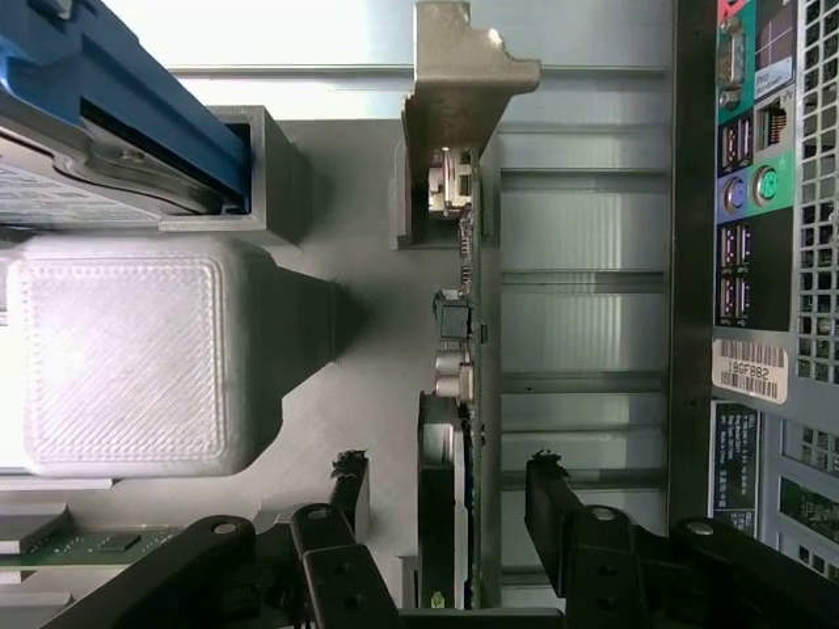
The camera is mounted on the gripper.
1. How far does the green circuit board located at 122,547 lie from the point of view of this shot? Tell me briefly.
Around 183 mm.
